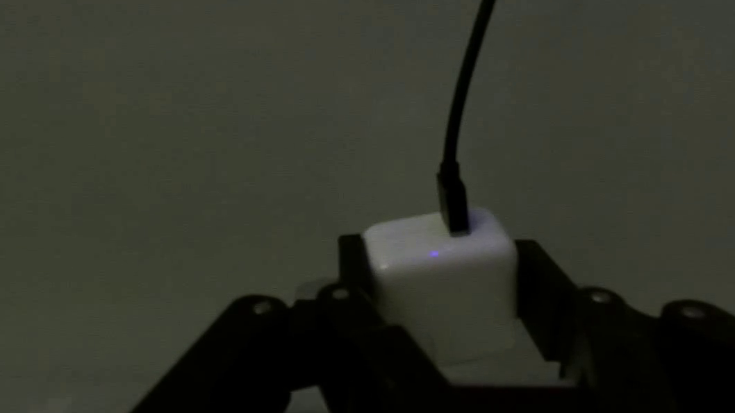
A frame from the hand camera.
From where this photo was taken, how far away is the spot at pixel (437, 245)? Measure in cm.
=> approximately 15.3 cm
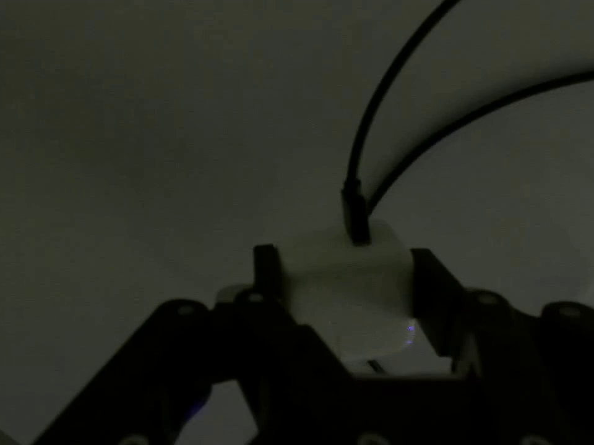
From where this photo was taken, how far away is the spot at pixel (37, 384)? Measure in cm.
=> approximately 25.7 cm
